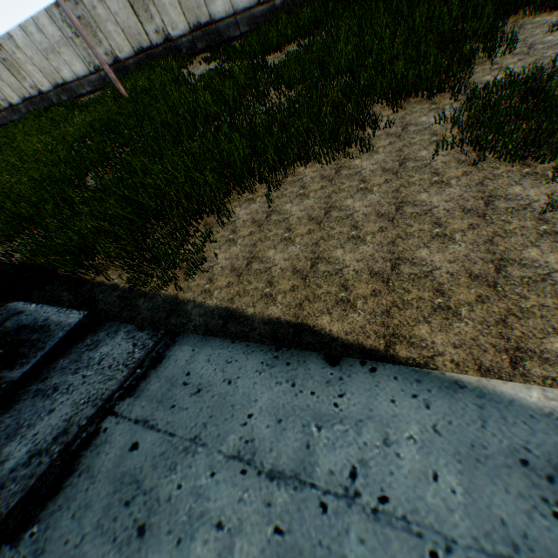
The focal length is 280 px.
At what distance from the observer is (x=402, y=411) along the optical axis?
91.3 inches

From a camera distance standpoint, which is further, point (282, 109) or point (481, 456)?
point (282, 109)

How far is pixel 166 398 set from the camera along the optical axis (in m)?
2.96

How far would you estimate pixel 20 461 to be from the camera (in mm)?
2738

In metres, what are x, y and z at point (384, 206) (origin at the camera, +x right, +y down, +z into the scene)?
(1.48, -1.03, 3.94)

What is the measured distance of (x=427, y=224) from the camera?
351cm

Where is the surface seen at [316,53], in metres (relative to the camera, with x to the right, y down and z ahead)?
(1.05, -6.42, 7.94)

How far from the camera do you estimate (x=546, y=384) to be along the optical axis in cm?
224

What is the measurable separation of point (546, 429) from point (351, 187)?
3.55 meters

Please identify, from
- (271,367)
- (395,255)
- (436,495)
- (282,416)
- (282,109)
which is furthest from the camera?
(282,109)

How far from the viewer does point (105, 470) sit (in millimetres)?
2480

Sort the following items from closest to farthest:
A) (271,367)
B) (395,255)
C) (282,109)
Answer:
(271,367), (395,255), (282,109)

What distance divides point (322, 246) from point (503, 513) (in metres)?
2.98

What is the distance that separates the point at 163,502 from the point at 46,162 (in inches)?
498

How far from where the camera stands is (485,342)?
2547 mm

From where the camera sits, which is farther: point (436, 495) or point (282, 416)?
point (282, 416)

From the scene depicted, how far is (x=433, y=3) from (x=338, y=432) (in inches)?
370

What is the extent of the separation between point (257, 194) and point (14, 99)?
82.7 feet

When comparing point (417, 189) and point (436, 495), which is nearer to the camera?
point (436, 495)

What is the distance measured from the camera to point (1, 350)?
4188mm

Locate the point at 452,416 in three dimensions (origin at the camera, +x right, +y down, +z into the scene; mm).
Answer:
(1370, 1087, 2209)

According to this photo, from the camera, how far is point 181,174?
5.71 m

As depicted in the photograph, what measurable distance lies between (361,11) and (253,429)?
39.3ft
